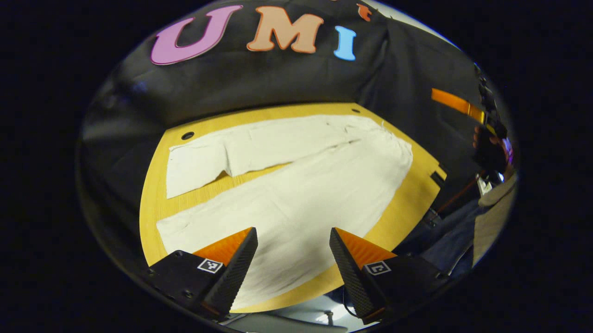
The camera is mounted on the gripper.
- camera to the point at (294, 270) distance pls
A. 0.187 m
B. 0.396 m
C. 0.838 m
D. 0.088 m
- A.
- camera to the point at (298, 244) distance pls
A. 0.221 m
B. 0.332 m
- A.
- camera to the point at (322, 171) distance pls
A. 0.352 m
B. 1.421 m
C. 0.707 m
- A.
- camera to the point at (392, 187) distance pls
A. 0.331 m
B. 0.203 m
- A.
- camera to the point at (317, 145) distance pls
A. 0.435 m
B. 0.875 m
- A.
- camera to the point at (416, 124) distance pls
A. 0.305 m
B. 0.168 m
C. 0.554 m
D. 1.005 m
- C.
